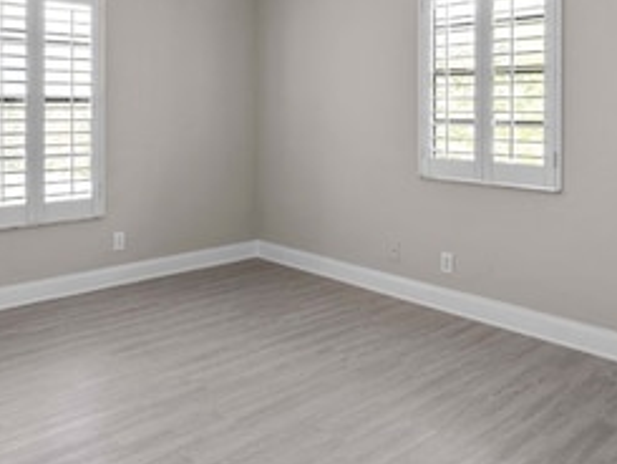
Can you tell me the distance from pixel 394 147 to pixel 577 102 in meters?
1.40

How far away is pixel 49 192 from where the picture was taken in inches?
183

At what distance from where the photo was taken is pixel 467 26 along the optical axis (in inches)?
164

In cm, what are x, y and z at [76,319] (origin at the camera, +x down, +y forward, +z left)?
(52, 439, 147)

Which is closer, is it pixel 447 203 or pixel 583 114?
pixel 583 114

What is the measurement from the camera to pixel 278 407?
3218mm

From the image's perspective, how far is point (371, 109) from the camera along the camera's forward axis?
4910 mm

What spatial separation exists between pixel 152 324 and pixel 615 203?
279cm

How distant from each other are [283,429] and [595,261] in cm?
198

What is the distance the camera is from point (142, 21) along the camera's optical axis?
16.3ft

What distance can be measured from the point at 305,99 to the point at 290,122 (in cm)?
26

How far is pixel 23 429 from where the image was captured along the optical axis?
9.79 ft

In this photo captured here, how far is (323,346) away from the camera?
396 cm

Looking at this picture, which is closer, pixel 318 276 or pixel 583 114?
pixel 583 114

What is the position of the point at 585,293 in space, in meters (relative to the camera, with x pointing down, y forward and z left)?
(0.31, 3.87, -1.54)

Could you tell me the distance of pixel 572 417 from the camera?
3142 millimetres

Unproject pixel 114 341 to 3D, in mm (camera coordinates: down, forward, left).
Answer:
(597, 4005, 1115)

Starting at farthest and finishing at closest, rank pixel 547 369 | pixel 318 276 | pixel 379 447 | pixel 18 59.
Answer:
pixel 318 276, pixel 18 59, pixel 547 369, pixel 379 447

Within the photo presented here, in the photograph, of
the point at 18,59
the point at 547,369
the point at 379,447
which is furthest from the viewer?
the point at 18,59

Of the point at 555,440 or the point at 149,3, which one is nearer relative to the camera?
the point at 555,440

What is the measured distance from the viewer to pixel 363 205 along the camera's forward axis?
200 inches

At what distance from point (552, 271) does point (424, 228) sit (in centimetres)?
94

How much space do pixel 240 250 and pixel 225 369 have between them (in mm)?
2381
